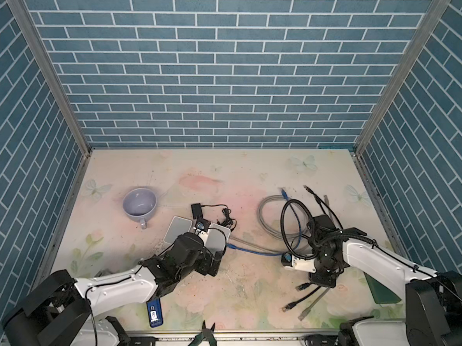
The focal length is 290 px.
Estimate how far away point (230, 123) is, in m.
1.180
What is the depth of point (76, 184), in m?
1.184
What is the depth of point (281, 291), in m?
0.860
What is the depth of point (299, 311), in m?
0.825
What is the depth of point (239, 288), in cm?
86.6
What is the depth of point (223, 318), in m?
0.810
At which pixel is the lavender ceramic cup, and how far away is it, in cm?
(139, 204), 103.4 cm
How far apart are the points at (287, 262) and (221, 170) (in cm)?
48.5
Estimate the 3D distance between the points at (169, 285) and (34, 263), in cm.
55.0
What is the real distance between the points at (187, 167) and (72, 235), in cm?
48.5
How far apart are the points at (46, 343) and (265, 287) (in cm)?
61.4
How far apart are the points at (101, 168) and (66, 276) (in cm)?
76.9
